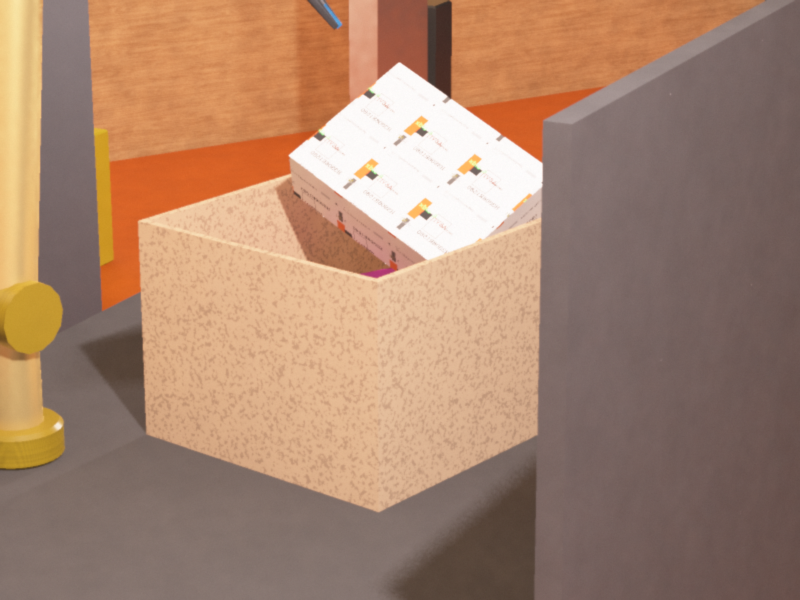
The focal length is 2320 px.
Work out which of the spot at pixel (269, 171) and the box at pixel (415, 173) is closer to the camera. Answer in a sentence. Between the spot at pixel (269, 171) and the box at pixel (415, 173), the one more in the foreground is the box at pixel (415, 173).
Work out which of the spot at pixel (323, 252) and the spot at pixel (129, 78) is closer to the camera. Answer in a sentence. Between the spot at pixel (323, 252) and the spot at pixel (129, 78), the one more in the foreground is the spot at pixel (323, 252).
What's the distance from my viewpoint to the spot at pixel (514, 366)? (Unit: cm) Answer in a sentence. The picture puts the spot at pixel (514, 366) at a depth of 223 cm.
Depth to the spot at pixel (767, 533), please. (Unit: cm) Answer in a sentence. The z-distance from the camera to the spot at pixel (767, 533) is 197 cm.
